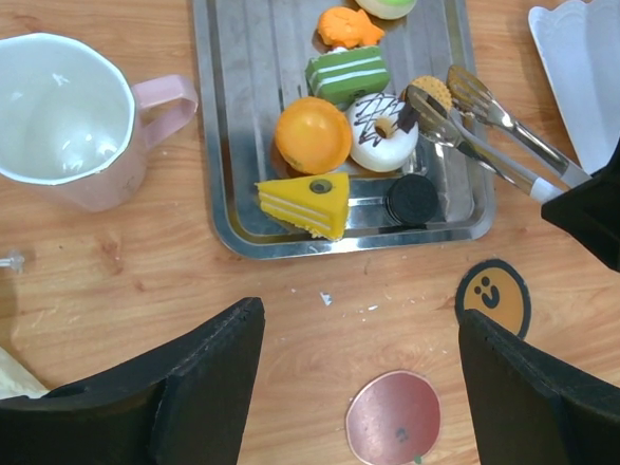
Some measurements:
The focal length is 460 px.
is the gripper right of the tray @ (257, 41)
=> yes
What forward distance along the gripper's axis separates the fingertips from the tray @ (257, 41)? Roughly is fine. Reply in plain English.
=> The gripper's remaining advance to be level with the tray @ (257, 41) is 31cm.
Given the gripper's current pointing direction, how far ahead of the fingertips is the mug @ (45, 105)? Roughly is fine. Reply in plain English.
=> The along-axis distance from the fingertips to the mug @ (45, 105) works out to 17cm.
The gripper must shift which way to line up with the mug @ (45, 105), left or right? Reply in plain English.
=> In this image, the mug @ (45, 105) sits on the gripper's left.
